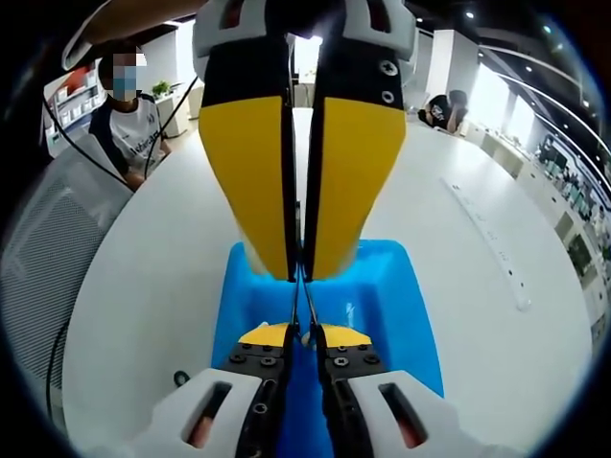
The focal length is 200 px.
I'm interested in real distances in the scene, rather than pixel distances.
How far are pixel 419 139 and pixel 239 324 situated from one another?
653 millimetres

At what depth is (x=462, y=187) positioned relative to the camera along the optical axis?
32.2cm

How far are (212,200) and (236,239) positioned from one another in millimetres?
82

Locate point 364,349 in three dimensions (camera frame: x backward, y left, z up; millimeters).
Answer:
(-76, -26, -53)

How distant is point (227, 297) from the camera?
4.21 inches

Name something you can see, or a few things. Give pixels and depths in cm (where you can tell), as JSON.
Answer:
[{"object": "container", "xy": [391, 287], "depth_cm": 13.8}, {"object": "thin metal tweezers", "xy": [297, 291]}]

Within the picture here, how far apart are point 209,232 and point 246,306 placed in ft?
0.356

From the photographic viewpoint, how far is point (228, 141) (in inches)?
1.63

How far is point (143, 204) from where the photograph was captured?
0.238 meters

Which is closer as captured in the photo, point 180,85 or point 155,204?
point 155,204

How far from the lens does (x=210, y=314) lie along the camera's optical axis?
14.4 centimetres

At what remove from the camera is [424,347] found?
0.089 meters

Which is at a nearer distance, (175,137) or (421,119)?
(421,119)

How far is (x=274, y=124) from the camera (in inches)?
1.61

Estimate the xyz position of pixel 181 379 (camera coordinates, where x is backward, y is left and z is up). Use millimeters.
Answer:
(-100, 95, -114)

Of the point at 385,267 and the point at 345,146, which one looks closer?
the point at 345,146

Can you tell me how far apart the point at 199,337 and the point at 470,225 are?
37.1 centimetres

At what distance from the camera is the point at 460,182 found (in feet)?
1.103
